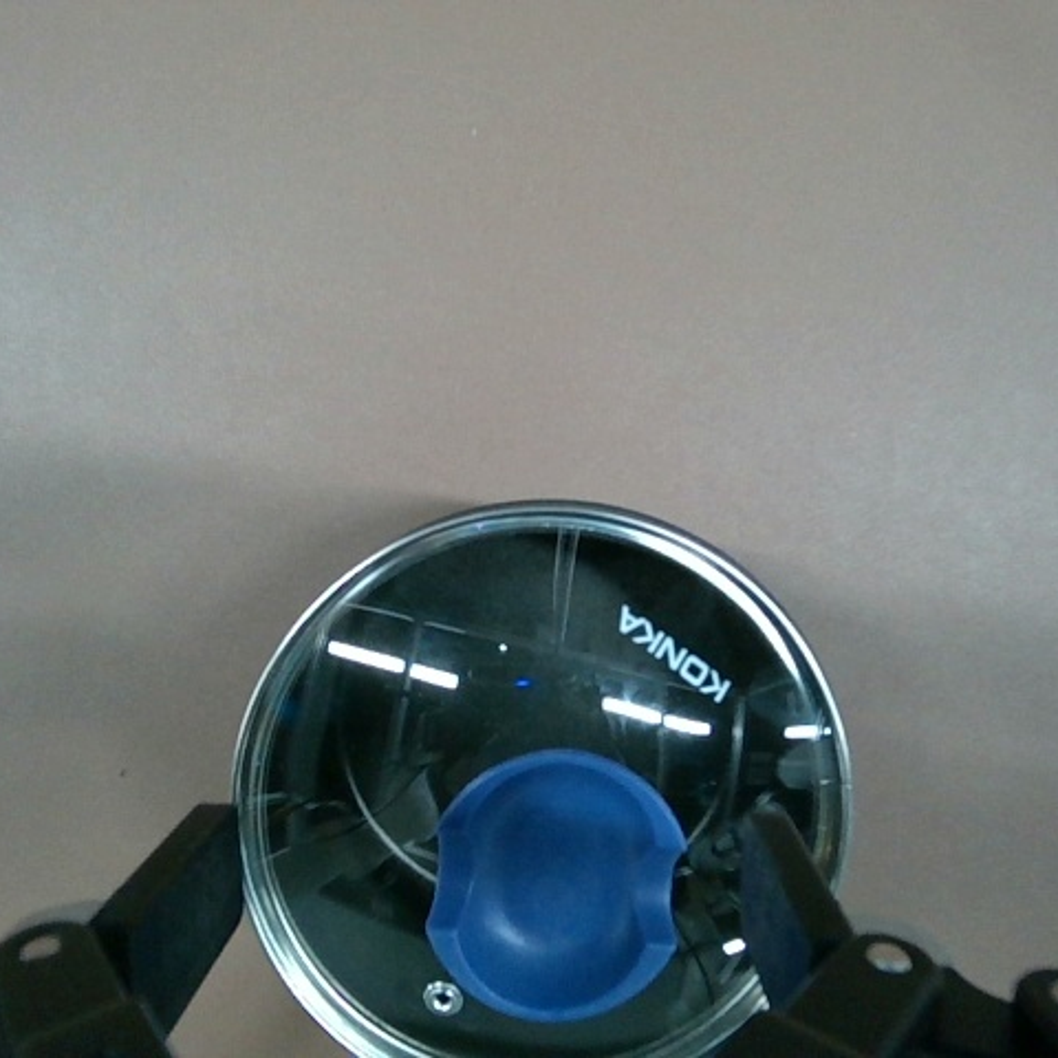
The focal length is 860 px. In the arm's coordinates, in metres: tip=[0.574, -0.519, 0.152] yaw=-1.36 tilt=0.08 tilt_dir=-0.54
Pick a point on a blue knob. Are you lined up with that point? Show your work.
Blue knob: pixel (558, 887)
Going straight down, the gripper lands at: (494, 821)
Error right in the picture: about 0.014 m
Error up in the picture: about -0.015 m
Picture right, in the arm's axes = (cos(yaw), sin(yaw)) = (cos(-1.36), sin(-1.36)) = (0.209, -0.978)
Picture up, in the arm's axes = (-sin(yaw), cos(yaw)) = (0.978, 0.209)
Move = error right * picture right + error up * picture up = 0.014 * (0.209, -0.978) + (-0.015) * (0.978, 0.209) = (-0.012, -0.017) m
New position = tip + move = (0.574, -0.519) + (-0.012, -0.017) = (0.562, -0.536) m
Distance to move = sqrt((-0.012)^2 + (-0.017)^2) = 0.021 m
Lined up (within 0.02 m)? 0.021 >= 0.02, so no
